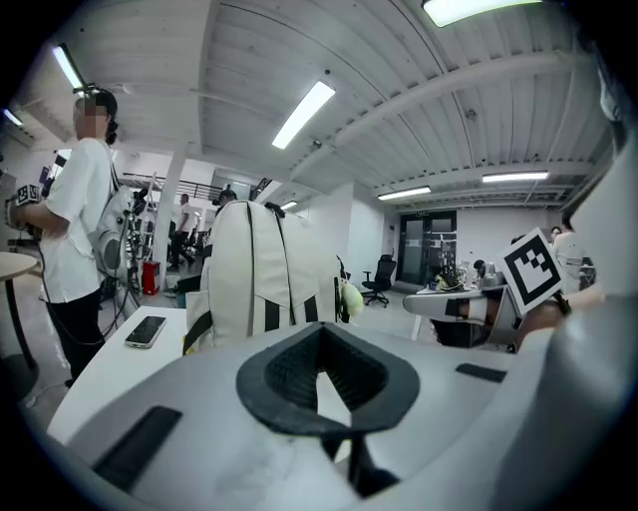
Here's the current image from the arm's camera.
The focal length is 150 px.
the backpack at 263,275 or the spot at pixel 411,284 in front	backpack at 263,275
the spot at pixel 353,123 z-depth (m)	1.67
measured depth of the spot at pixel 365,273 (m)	3.87
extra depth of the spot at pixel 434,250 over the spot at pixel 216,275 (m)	4.01
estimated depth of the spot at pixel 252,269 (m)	0.25
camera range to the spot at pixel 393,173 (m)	2.93
